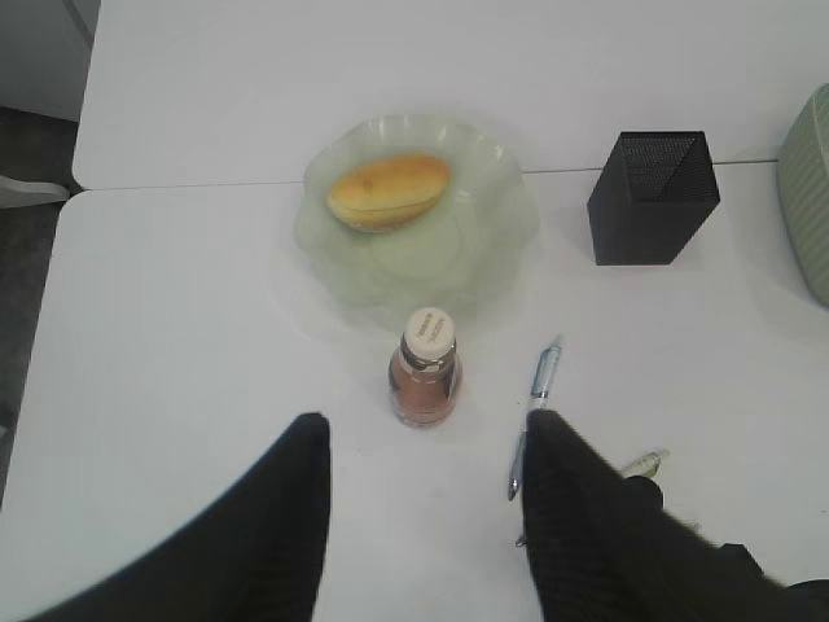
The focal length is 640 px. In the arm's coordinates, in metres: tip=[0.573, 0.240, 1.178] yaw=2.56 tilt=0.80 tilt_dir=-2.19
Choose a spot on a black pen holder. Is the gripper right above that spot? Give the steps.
Black pen holder: at (640, 204)
Spot straight below the gripper: (402, 556)
Error right in the image ≈ 0.185 m
Error up in the image ≈ 0.257 m
Image right, in the arm's axes = (cos(yaw), sin(yaw)) = (cos(2.56), sin(2.56)) = (-0.836, 0.549)
Image up, in the arm's axes = (-sin(yaw), cos(yaw)) = (-0.549, -0.836)
Move = error right * image right + error up * image up = 0.185 * (-0.836, 0.549) + 0.257 * (-0.549, -0.836) = (-0.296, -0.113) m
New position = tip + move = (0.573, 0.240) + (-0.296, -0.113) = (0.277, 0.127) m
Distance to move = sqrt((-0.296)^2 + (-0.113)^2) = 0.317 m
Lined up (within 0.02 m)? 0.317 >= 0.02, so no
